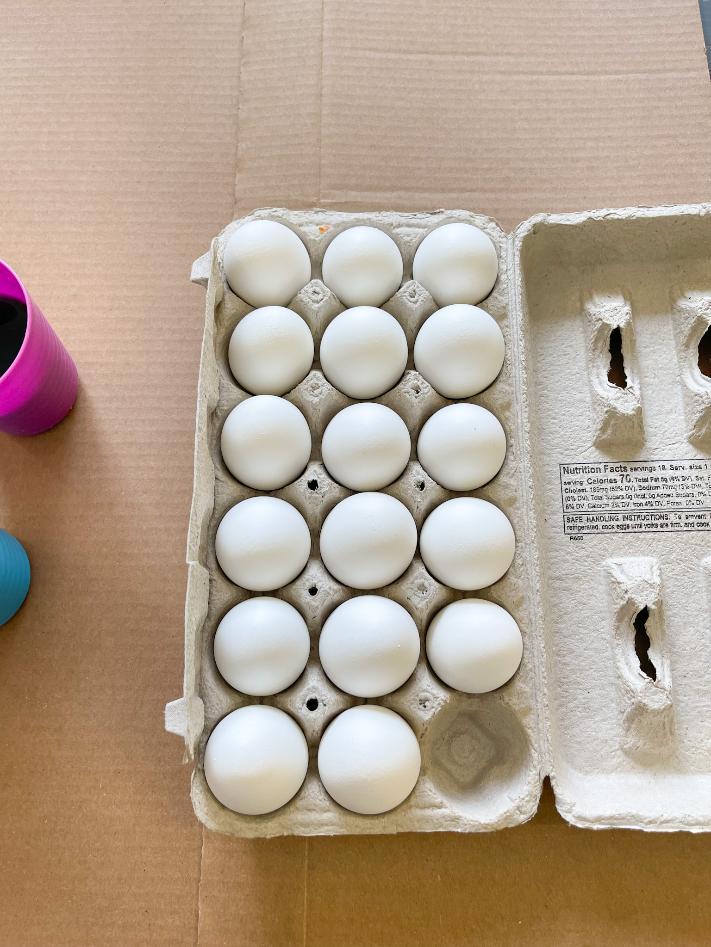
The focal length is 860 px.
how long is the thing, the carton ventilation hole at 644,645
(Unit: mm)
33 millimetres
The white egg at 256,759 is how far from the carton ventilation hole at 644,645? (Unit: mm)
189 millimetres
What does the carton ventilation hole at 644,645 measure across? (Unit: mm)
7 millimetres
What gripper opening do I need for the white egg at 256,759? (Unit: mm)
45 millimetres
what is distance of the white egg at 256,759 to the camera
(Unit: mm)
342 millimetres
